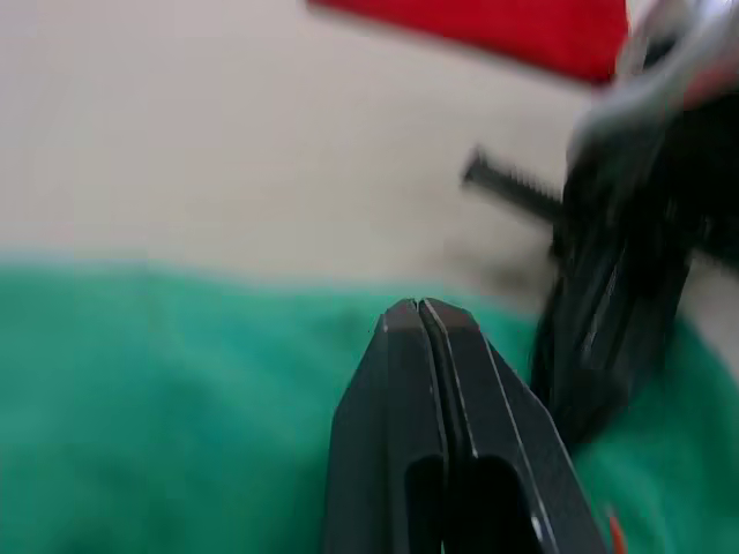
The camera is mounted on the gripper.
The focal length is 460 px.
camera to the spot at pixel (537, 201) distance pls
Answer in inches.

around 6.1 in

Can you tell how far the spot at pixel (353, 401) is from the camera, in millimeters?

around 67 mm

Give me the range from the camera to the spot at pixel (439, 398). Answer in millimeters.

around 63 mm

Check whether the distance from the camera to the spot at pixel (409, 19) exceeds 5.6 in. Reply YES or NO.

YES

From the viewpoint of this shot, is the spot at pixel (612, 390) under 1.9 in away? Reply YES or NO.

NO

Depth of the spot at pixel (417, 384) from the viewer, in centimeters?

around 6.4 cm

